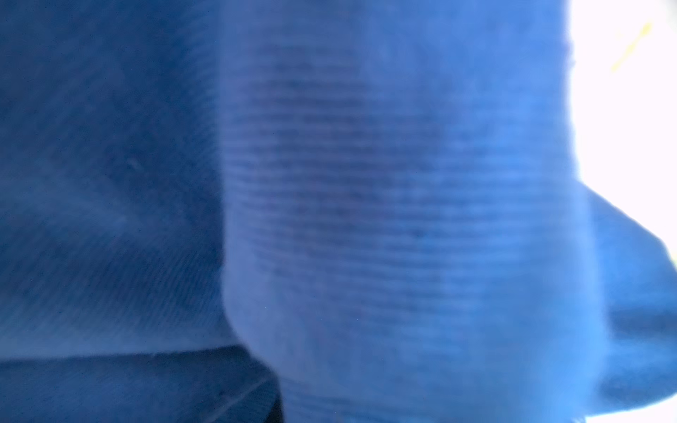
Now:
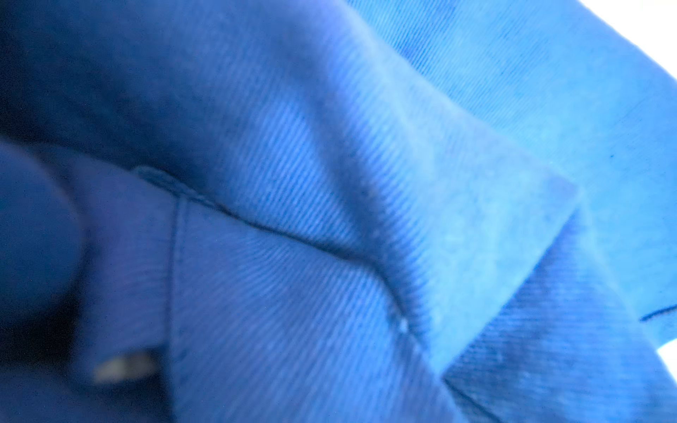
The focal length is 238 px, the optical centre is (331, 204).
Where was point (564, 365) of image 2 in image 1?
out of view
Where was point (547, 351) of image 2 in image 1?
out of view
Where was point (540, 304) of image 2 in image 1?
out of view
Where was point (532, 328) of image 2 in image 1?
out of view
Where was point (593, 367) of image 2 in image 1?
out of view
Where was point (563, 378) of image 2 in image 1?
out of view
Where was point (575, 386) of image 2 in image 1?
out of view
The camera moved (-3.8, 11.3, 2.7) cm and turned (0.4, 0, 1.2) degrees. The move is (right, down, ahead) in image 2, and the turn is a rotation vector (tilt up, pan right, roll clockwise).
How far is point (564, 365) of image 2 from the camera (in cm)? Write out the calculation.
In image 1: out of view, so can't triangulate
Depth ≈ 6.3 cm
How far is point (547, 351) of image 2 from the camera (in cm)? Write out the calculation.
In image 1: out of view, so can't triangulate
Depth ≈ 6.5 cm
